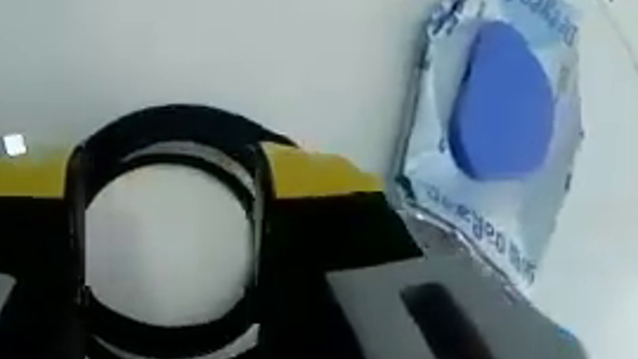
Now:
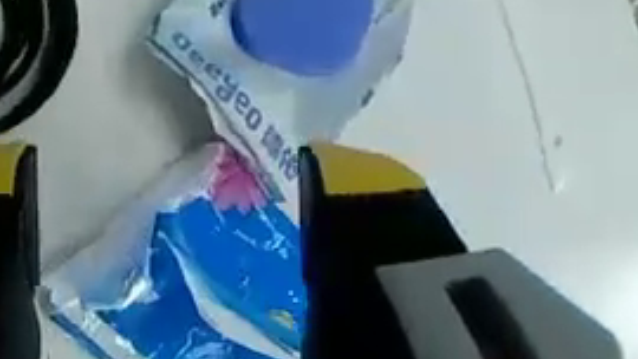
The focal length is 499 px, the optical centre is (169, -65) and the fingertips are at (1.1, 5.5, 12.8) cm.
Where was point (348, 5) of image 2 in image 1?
[534, 96]
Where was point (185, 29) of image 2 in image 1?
[429, 178]
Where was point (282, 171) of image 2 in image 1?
[525, 281]
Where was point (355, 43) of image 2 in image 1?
[548, 132]
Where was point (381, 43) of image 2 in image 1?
[565, 124]
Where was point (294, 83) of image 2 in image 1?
[512, 190]
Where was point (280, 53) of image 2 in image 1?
[497, 165]
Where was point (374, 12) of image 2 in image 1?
[553, 95]
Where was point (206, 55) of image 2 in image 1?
[453, 197]
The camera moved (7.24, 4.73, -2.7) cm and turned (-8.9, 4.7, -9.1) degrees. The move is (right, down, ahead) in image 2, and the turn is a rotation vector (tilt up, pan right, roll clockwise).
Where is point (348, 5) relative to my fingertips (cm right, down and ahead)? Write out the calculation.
In image 1: (534, 96)
Lens distortion: too large to triangulate
Depth by eye ≈ 27.5 cm
Right of the camera ≈ 10.4 cm
Down from the camera ≈ 4.1 cm
Offset = (right, down, depth) − fingertips = (10.4, 4.1, 27.5) − (1.1, 5.5, 12.8) = (9.3, -1.4, 14.7) cm
Between the fingers? no
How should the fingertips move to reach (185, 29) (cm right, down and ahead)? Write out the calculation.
In image 1: (429, 178)
Lens distortion: too large to triangulate
Depth by eye ≈ 22.6 cm
Right of the camera = (x − centre x) × depth ÷ focal length = (185 − 169) × 22.6 ÷ 499 = 0.7 cm
Down from the camera = (y − centre y) × depth ÷ focal length = (29 − (-65)) × 22.6 ÷ 499 = 4.3 cm
Offset = (right, down, depth) − fingertips = (0.7, 4.3, 22.6) − (1.1, 5.5, 12.8) = (-0.4, -1.2, 9.8) cm
Between the fingers? no
